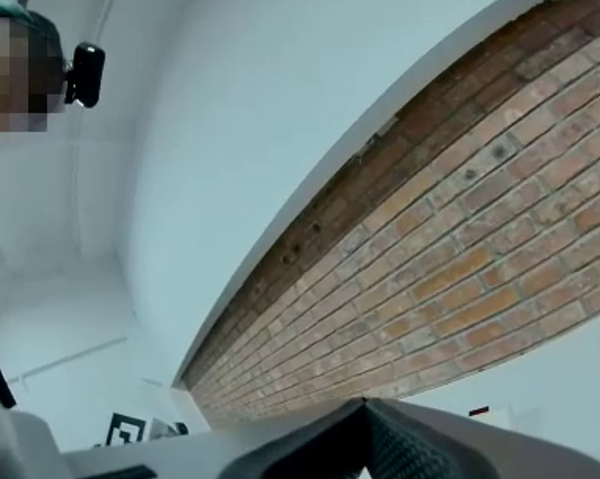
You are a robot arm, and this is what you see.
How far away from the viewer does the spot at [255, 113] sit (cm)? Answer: About 72.1 cm.
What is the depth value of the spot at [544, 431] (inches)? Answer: The camera is 6.1 in from the spot at [544, 431].
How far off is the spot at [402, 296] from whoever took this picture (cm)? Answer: I'd estimate 57.3 cm.
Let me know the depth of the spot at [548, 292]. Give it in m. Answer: Maybe 0.317 m.
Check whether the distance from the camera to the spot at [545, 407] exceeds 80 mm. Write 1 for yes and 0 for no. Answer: 1
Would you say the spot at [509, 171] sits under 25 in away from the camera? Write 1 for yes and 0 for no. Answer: 1
